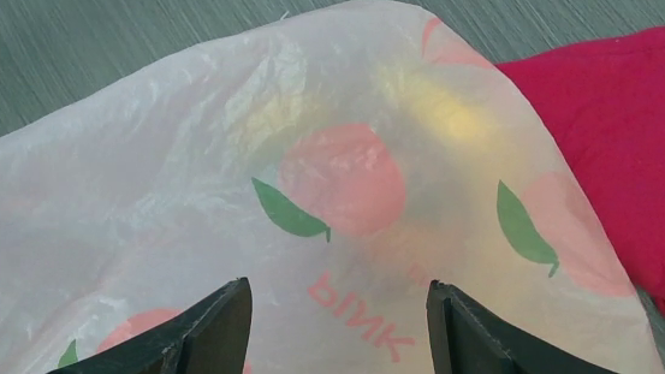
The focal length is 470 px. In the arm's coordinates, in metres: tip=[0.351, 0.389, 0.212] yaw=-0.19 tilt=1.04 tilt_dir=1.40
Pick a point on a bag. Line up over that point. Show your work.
Bag: pixel (336, 155)
Where the gripper would land: (351, 304)
Gap right in the image ~ -0.008 m
Gap up in the image ~ 0.079 m
Image right, in the arm's axes = (cos(yaw), sin(yaw)) = (cos(-0.19), sin(-0.19)) = (0.982, -0.189)
Image up, in the arm's axes = (-sin(yaw), cos(yaw)) = (0.189, 0.982)
Move = gap right * image right + gap up * image up = -0.008 * (0.982, -0.189) + 0.079 * (0.189, 0.982) = (0.007, 0.079) m
Target = tip + move = (0.351, 0.389) + (0.007, 0.079) = (0.358, 0.468) m
Length of the move = sqrt(0.007**2 + 0.079**2) = 0.079 m
Lined up before moving (within 0.02 m)? 0.079 >= 0.02, so no
